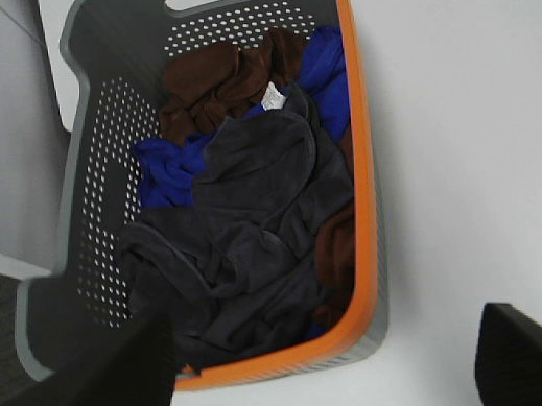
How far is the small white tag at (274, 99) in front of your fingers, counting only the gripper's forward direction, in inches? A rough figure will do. 17 in.
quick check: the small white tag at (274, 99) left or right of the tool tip Left.
